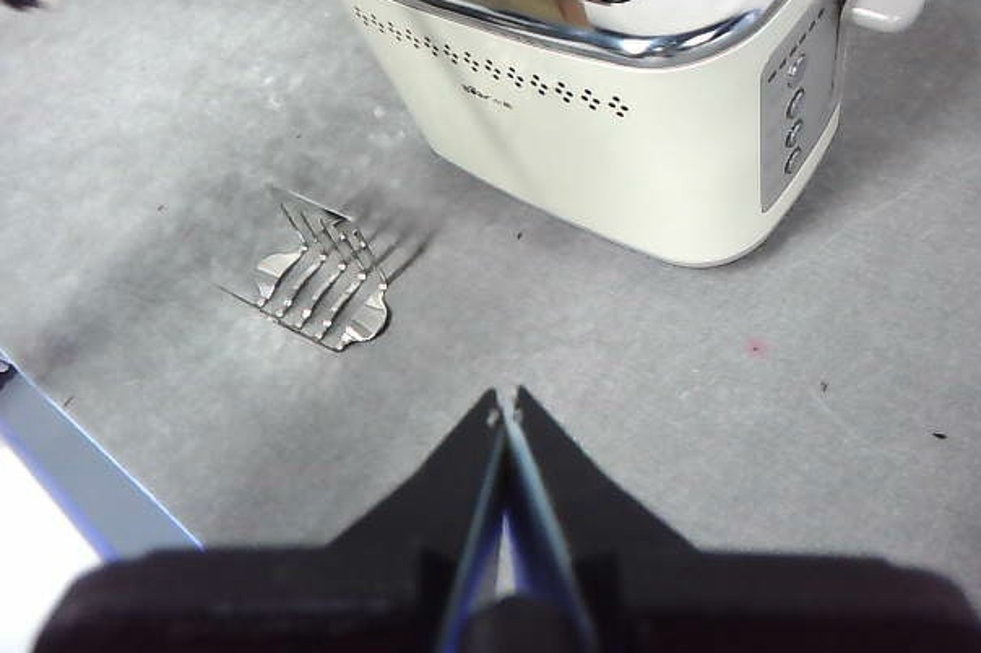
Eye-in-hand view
### In the approach direction, what's the distance between the fingertips and the toaster at (653,104)? Round it. Tell me briefly.
Around 20 centimetres to go.

### Which side of the fingers is the toaster at (653,104) on, and how far over? Round it. Answer in a sentence.
It's 6 centimetres right.

